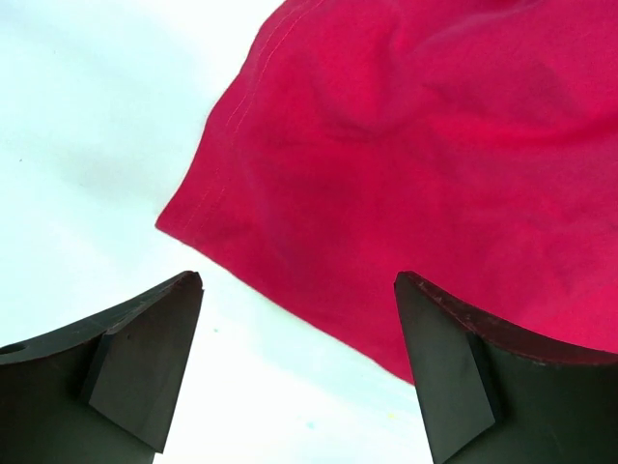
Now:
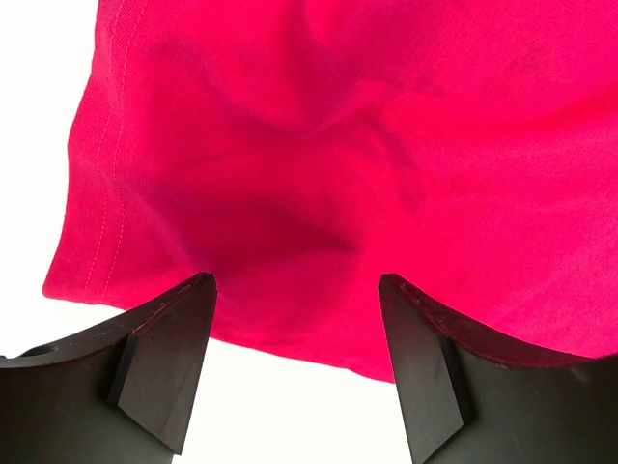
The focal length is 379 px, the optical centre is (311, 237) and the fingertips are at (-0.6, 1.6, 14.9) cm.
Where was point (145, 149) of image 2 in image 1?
[258, 128]
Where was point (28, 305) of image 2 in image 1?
[143, 233]
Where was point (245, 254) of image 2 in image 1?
[310, 229]
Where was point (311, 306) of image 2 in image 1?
[352, 289]
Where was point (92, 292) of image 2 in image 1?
[188, 233]
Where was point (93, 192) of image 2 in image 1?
[212, 156]
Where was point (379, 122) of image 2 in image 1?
[429, 128]
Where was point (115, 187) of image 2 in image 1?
[229, 154]
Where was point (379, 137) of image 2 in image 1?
[428, 142]
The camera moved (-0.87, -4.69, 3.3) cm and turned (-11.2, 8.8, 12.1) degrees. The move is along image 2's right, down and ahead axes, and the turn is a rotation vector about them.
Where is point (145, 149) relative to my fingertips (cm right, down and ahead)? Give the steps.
Same point in image 1: (258, 128)
Lens distortion: small
Corrected for the turn = (258, 128) rotated by (11.2, -8.8, -12.1) degrees = (157, 58)
Disparity in y = 58 - 149 = -91 px
Pixels from centre = 58 - 237 = -179 px
Depth = (focal length * move down - pixels from centre * move ahead) / disparity = (379 * (-4.69) - (-179) * 3.3) / (-91) = (-1777.51 - (-590.7)) / (-91) = -1186.81 / (-91) = 13.0 cm
Right of the camera = (x - centre x) * depth / focal length = (145 - 311) * 13.0 / 379 = -5.7 cm
Down from the camera = (y - centre y) * depth / focal length = (149 - 237) * 13.0 / 379 = -3.0 cm
From the fingertips = (right, down, depth) - fingertips = (-5.7, -3.0, 13.0) - (-0.6, 1.6, 14.9) = (-5.1, -4.6, -1.9) cm
Between the fingers? no
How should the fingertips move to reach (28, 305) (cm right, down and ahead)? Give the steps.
Same point in image 1: (143, 233)
Lens distortion: small
Corrected for the turn = (143, 233) rotated by (11.2, -8.8, -12.1) degrees = (60, 201)
Disparity in y = 201 - 305 = -104 px
Pixels from centre = 201 - 237 = -36 px
Depth = (focal length * move down - pixels from centre * move ahead) / disparity = (379 * (-4.69) - (-36) * 3.3) / (-104) = (-1777.51 - (-118.8)) / (-104) = -1658.71 / (-104) = 15.9 cm
Right of the camera: about -12.0 cm
Down from the camera: about 2.9 cm
From the fingertips = (right, down, depth) - fingertips = (-12.0, 2.9, 15.9) - (-0.6, 1.6, 14.9) = (-11.4, 1.3, 1.0) cm
Between the fingers? no
